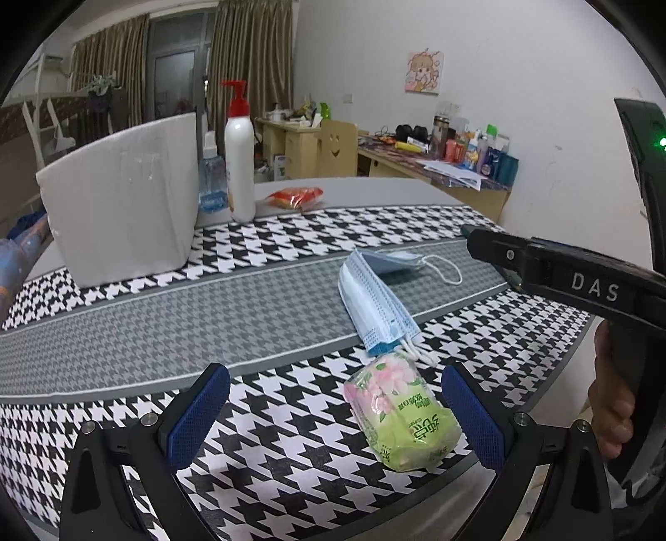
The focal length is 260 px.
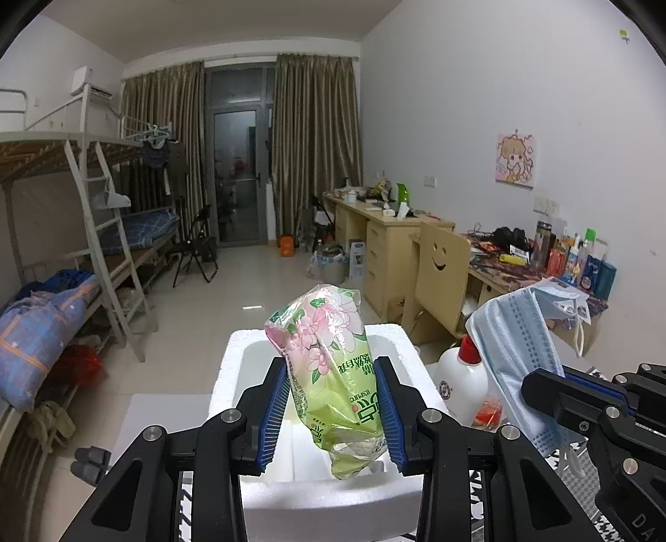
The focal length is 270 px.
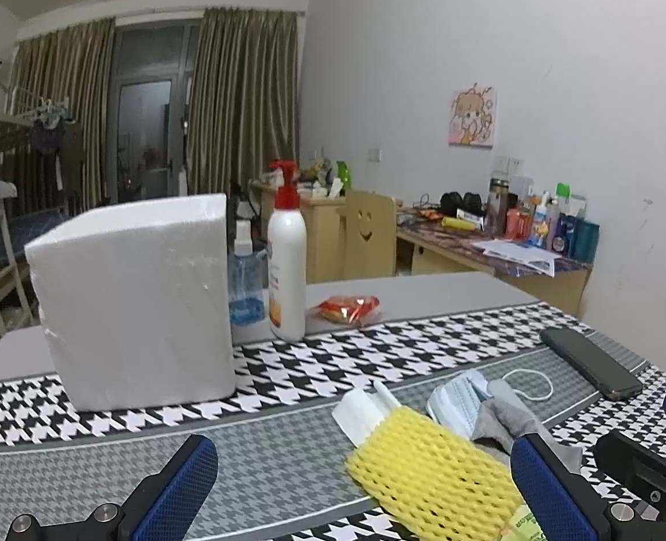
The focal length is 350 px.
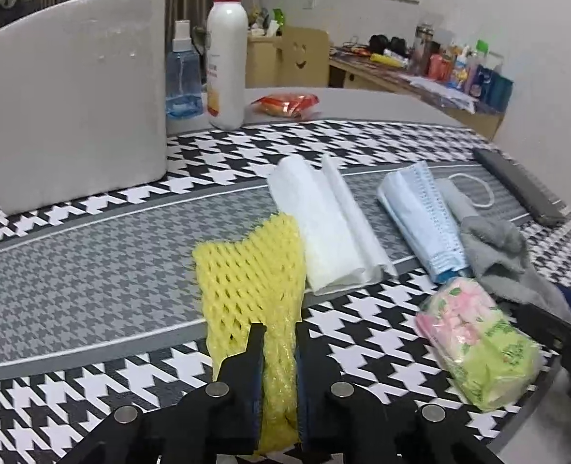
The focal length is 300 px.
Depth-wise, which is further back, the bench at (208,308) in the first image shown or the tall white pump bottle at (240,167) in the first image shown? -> Of the bench at (208,308) in the first image shown and the tall white pump bottle at (240,167) in the first image shown, the one with the larger depth is the tall white pump bottle.
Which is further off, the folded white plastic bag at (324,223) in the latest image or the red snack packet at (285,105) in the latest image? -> Between the folded white plastic bag at (324,223) in the latest image and the red snack packet at (285,105) in the latest image, the object deeper in the scene is the red snack packet.
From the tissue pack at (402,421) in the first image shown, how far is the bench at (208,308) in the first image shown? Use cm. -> Going straight from the tissue pack at (402,421) in the first image shown to the bench at (208,308) in the first image shown covers 17.8 centimetres.
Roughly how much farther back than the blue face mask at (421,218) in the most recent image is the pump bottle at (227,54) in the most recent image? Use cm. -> The distance from the camera to the pump bottle at (227,54) in the most recent image exceeds that to the blue face mask at (421,218) in the most recent image by 7.0 centimetres.
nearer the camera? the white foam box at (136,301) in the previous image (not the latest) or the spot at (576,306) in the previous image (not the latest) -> Of the white foam box at (136,301) in the previous image (not the latest) and the spot at (576,306) in the previous image (not the latest), the camera is closer to the white foam box at (136,301) in the previous image (not the latest).
